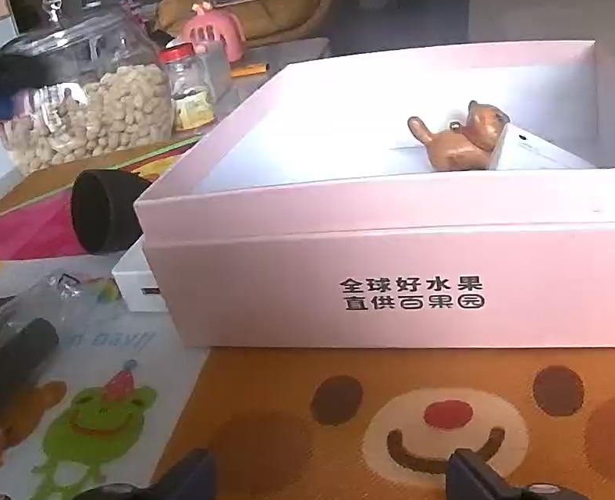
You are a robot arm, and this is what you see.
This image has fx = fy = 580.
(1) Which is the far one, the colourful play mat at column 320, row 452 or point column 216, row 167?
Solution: Point column 216, row 167 is the farther one.
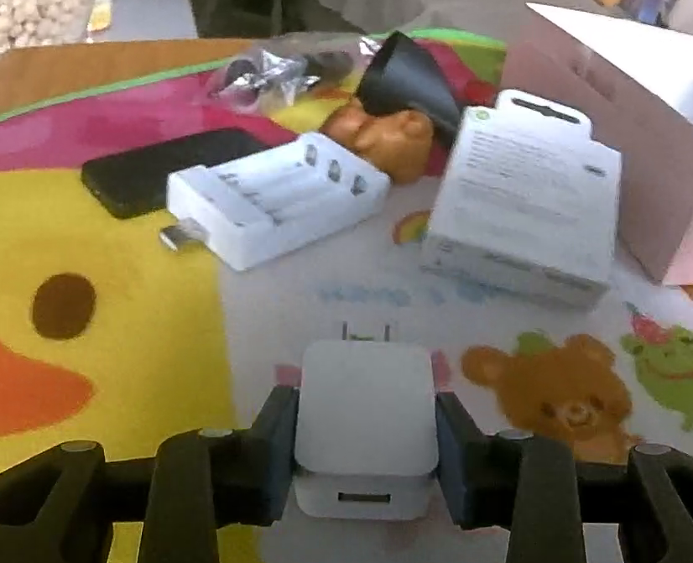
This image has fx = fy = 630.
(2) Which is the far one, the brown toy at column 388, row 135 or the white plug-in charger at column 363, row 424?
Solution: The brown toy is the farther one.
